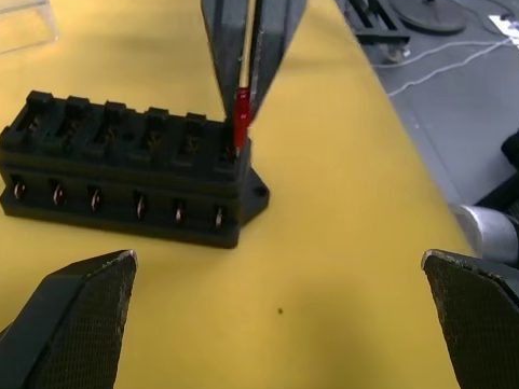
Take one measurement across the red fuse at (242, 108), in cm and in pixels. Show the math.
True size ≈ 2.0 cm
Edge pixels: (242, 87), (242, 146)
Size in pixels = 146 - 87 = 59 px
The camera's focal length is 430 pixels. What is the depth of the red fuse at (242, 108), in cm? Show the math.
Depth = focal length · true size / size in pixels = 430 · 2.0 / 59 = 14.6 cm
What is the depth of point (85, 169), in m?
0.15
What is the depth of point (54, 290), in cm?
7.1
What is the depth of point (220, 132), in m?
0.15
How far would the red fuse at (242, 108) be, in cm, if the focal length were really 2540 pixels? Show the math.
Depth = focal length · true size / size in pixels = 2540 · 2.0 / 59 = 86.1 cm
